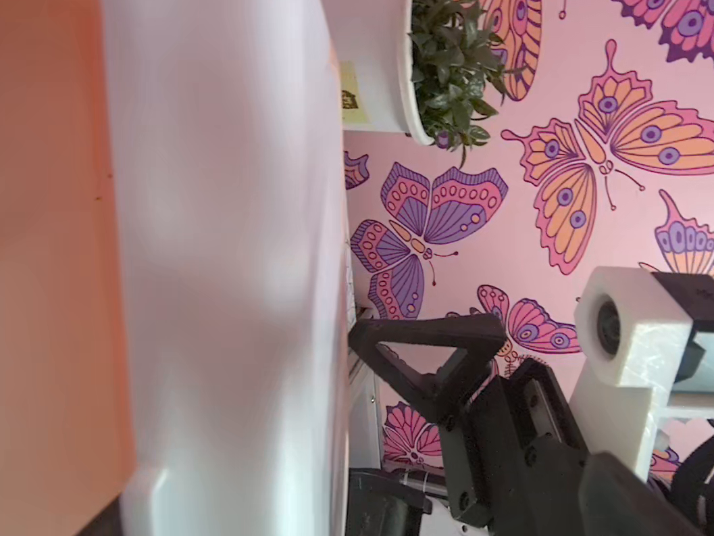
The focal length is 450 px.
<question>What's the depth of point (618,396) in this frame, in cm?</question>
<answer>17.0 cm.</answer>
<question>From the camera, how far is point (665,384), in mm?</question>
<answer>149 mm.</answer>
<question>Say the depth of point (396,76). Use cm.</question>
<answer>36.7 cm.</answer>
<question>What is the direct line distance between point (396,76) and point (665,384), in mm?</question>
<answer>296 mm.</answer>
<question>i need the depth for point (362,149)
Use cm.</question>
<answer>64.2 cm.</answer>
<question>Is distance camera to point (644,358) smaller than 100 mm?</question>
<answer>No.</answer>
